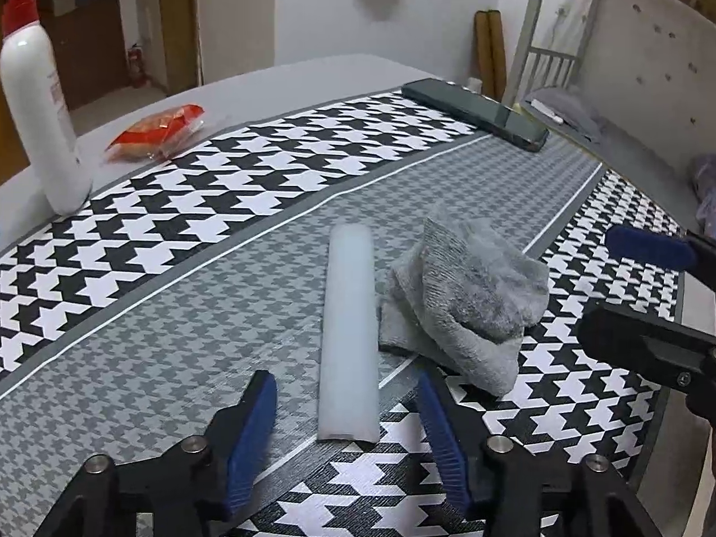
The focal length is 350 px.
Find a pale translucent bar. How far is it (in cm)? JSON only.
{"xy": [349, 335], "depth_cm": 13.8}
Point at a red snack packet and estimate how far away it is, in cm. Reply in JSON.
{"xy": [158, 133], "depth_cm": 22.4}
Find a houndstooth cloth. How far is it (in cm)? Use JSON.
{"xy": [175, 245], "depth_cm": 17.8}
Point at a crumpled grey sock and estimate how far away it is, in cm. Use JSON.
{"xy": [467, 301], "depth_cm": 12.1}
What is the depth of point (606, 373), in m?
0.142
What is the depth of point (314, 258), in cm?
17.7
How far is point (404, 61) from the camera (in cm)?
145.8
